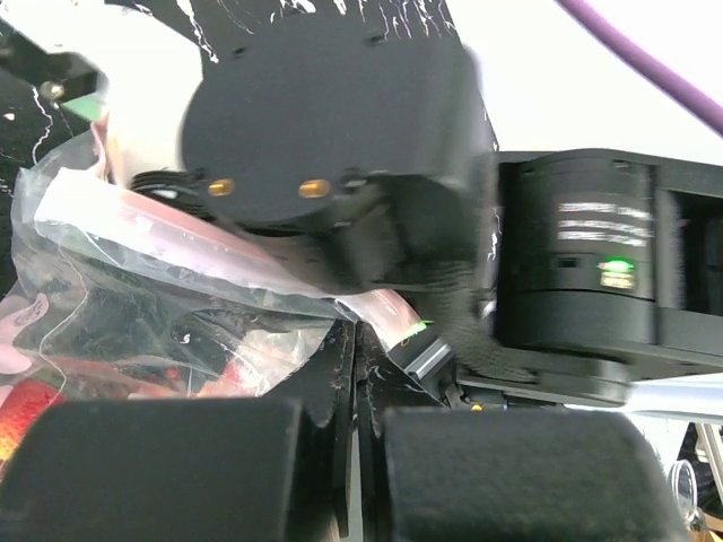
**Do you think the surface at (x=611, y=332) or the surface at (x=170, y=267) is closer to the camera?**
the surface at (x=611, y=332)

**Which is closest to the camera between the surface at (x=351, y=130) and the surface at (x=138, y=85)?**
the surface at (x=351, y=130)

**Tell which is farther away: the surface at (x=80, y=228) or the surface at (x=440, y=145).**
the surface at (x=80, y=228)

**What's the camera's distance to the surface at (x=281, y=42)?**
approx. 0.099 metres

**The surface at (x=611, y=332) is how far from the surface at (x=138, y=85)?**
approx. 0.174 metres

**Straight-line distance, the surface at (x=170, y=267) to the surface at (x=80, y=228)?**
approx. 0.030 metres

